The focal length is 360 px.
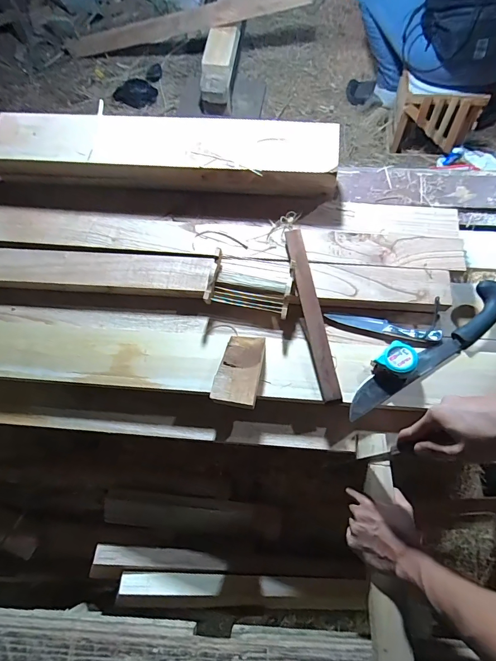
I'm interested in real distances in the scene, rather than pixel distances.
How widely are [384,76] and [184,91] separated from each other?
923 millimetres

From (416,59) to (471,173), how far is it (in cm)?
76.2

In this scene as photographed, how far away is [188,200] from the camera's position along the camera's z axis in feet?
2.486

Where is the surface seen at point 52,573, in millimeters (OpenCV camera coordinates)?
(-456, 570, 830)

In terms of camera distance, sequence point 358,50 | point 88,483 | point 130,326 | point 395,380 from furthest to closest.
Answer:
1. point 358,50
2. point 88,483
3. point 130,326
4. point 395,380

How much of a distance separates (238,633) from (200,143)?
82.8cm

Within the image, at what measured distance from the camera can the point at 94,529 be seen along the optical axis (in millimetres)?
797

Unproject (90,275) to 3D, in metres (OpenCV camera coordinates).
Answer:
(-0.297, -0.102, 0.691)

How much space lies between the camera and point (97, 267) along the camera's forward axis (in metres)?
0.696

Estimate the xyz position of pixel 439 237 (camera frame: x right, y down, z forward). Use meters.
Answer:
(0.359, -0.172, 0.676)

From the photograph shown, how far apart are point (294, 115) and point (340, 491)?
1654 millimetres

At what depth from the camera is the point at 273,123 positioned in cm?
70.2

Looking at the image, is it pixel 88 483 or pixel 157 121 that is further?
pixel 88 483

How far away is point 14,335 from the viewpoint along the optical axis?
67.8 centimetres

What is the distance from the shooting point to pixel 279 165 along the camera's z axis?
670 mm

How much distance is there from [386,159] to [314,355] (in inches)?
52.81

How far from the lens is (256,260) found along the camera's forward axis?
2.201ft

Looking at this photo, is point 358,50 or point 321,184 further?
point 358,50

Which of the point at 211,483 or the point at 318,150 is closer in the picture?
the point at 318,150

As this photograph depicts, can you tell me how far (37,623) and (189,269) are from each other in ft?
2.016

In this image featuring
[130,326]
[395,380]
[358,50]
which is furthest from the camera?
[358,50]

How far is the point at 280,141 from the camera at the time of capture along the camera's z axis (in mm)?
686

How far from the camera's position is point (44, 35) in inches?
78.59
